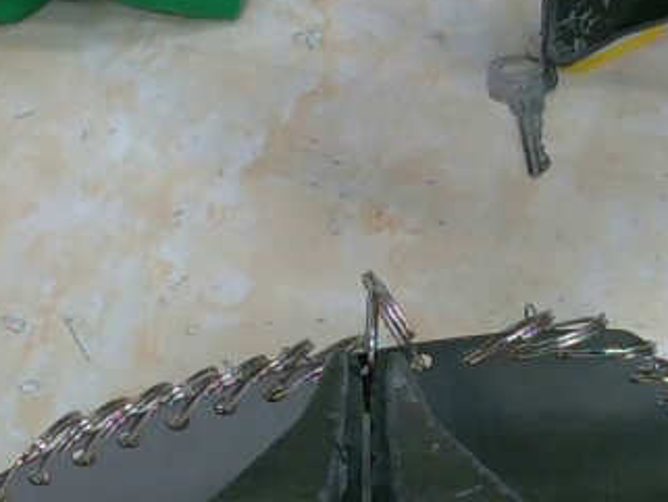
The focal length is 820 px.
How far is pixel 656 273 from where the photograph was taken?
10.10 inches

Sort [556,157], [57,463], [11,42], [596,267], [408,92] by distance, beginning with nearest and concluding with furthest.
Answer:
[57,463] < [596,267] < [556,157] < [408,92] < [11,42]

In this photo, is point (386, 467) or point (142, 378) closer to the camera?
point (386, 467)

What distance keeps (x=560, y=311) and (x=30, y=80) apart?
23.0 centimetres

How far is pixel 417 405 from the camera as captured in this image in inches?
4.53

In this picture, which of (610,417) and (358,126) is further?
(358,126)

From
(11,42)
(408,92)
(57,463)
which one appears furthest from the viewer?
(11,42)

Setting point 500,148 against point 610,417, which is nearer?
point 610,417

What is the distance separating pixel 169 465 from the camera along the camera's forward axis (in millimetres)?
176

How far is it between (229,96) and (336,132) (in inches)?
1.82

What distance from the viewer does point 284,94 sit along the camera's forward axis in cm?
31.3

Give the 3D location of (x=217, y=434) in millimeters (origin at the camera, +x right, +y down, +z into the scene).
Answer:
(-24, 38, 168)

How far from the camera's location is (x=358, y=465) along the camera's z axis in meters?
0.10

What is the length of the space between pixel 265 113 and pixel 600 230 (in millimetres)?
130

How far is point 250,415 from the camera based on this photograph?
16.4 centimetres

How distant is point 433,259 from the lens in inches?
10.68

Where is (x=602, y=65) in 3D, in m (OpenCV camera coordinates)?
(0.099, -0.068, 0.296)

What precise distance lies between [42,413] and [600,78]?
0.23m

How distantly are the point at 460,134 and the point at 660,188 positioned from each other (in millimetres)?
71

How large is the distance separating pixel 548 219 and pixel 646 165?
40 millimetres

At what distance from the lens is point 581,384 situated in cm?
14.7

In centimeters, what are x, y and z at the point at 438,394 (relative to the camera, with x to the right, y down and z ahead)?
(1.9, 2.7, 15.0)

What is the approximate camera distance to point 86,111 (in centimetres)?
32.5
